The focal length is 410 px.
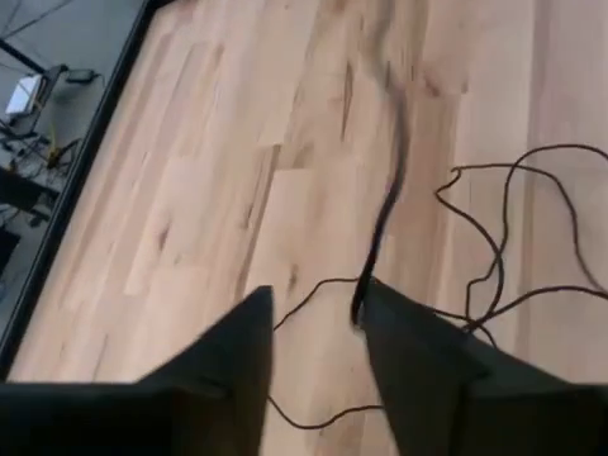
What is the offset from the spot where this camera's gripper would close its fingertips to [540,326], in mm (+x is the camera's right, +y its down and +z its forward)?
(142, 40, 151)

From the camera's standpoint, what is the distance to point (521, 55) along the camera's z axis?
1.105 ft

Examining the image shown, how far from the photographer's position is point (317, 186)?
38.5 cm

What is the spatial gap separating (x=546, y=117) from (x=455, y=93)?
0.242ft

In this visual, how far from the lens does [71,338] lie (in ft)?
1.566

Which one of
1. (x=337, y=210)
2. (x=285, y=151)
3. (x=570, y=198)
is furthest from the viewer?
(x=285, y=151)

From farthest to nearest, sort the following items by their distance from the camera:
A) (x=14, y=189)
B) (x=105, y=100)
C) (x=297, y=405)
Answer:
1. (x=14, y=189)
2. (x=105, y=100)
3. (x=297, y=405)

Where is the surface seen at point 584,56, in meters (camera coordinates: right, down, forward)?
(0.204, -0.125, 0.312)

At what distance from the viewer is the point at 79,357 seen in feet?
1.501

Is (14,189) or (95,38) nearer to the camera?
(14,189)

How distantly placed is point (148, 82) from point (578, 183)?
1.880 ft

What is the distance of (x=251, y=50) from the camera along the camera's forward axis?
1.699 ft

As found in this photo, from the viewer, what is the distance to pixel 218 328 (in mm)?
76

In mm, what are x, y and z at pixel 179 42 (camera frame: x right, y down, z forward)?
(-193, -285, 619)

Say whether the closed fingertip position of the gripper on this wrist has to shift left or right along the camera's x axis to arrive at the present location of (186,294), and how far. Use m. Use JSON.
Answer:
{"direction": "left", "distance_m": 0.123}

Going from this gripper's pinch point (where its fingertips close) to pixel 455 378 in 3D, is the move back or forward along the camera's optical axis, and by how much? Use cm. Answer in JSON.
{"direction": "back", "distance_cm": 4.7}

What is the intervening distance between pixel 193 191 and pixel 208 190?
24mm

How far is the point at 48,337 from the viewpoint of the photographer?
1.640ft

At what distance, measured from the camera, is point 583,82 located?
1.001 feet

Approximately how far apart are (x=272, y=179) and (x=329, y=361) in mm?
189

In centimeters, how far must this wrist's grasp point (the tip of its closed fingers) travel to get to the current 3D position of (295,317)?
24.1

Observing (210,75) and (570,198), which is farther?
(210,75)

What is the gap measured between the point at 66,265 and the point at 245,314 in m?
0.560

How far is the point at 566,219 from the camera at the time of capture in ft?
0.907

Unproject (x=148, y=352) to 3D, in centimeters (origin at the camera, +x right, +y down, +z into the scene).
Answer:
(-15.9, 12.8, 40.8)

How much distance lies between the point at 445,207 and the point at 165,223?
0.310 metres

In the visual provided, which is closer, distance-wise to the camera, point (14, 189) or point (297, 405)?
point (297, 405)
